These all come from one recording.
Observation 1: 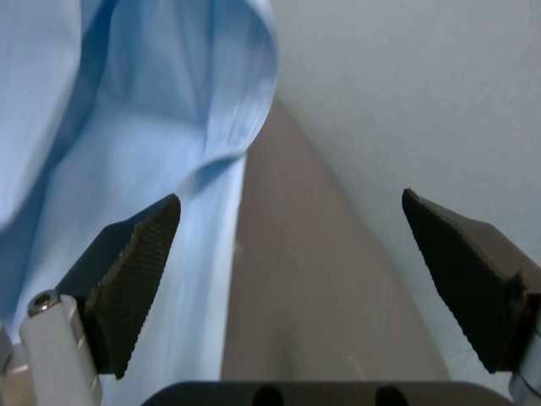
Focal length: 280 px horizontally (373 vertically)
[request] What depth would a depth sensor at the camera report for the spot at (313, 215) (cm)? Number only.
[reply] 38.7
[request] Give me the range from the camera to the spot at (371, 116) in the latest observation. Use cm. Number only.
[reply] 41.4
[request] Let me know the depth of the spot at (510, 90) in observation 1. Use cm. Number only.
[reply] 33.9
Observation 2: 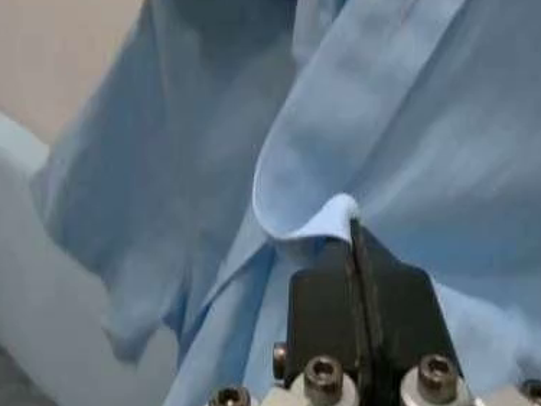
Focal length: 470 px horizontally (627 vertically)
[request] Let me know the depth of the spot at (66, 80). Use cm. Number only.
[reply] 111.5
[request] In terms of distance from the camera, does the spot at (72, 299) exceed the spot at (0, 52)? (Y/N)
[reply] N
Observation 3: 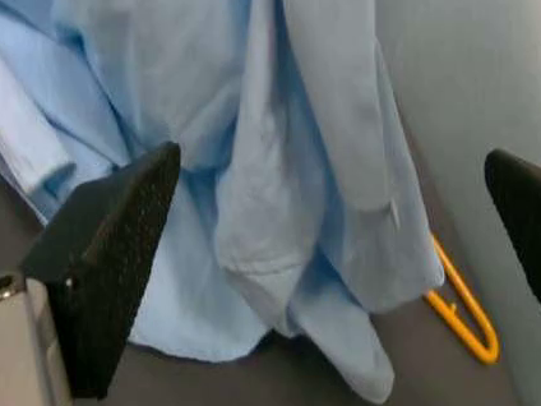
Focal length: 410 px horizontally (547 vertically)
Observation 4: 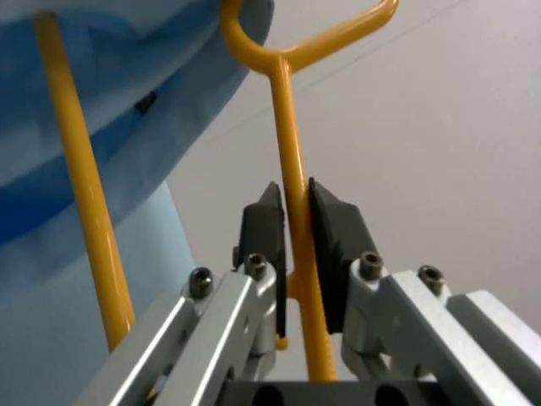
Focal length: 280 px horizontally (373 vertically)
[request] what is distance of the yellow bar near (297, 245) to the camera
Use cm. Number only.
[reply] 12.6
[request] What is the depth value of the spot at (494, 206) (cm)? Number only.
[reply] 67.7
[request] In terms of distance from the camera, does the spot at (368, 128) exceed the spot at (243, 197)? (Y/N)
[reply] Y
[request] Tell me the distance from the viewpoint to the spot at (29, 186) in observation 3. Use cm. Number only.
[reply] 26.5
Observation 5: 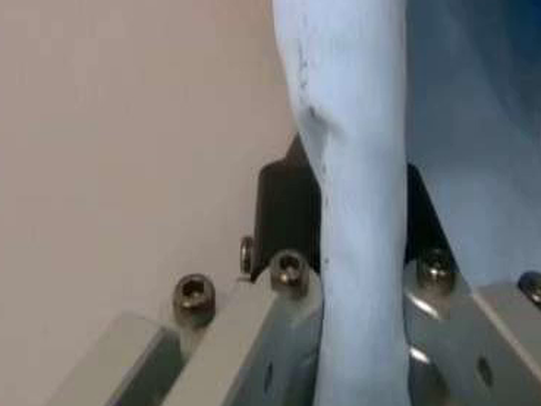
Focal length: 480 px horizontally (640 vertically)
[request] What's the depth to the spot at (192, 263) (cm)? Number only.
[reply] 58.9
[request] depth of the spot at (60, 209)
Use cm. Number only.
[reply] 48.1
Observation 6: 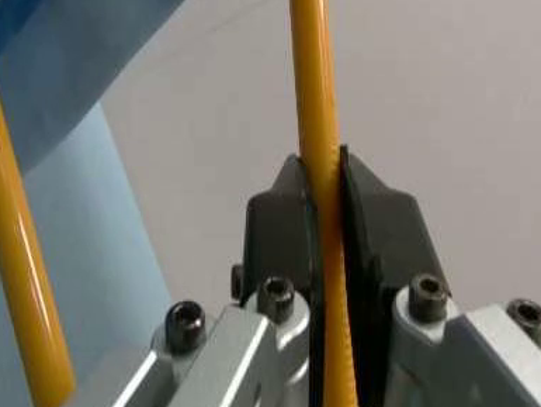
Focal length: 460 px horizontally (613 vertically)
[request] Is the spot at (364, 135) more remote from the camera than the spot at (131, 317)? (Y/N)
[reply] Y
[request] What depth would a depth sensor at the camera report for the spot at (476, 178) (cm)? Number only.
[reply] 61.7
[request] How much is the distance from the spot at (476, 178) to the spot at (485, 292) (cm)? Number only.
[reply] 11.6
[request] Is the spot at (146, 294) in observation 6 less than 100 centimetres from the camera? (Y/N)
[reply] Y
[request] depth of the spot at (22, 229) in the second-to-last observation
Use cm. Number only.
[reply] 45.2
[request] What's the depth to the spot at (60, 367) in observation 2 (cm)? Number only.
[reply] 108.1
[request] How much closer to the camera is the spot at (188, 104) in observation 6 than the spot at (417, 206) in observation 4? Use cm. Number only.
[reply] 12.3
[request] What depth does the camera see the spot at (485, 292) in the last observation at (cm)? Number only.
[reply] 59.7
